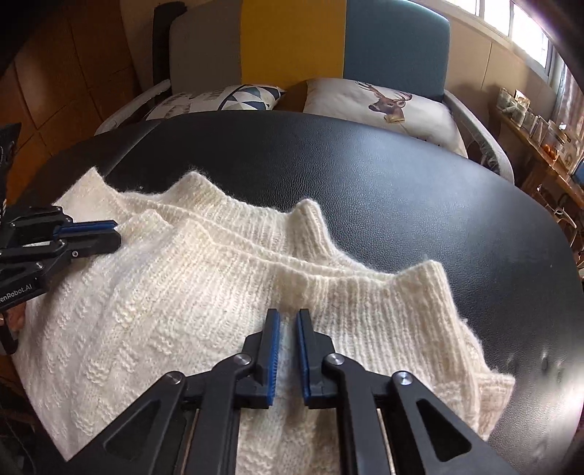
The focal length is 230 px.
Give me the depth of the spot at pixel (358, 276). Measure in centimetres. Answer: 12.9 cm
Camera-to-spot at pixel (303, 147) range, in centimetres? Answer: 24.1 cm
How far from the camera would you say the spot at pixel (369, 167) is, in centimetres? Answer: 21.9 cm
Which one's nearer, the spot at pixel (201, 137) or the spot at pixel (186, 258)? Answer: the spot at pixel (186, 258)
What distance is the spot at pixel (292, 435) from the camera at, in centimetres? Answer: 7.6 cm
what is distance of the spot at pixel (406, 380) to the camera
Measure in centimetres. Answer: 6.1 cm
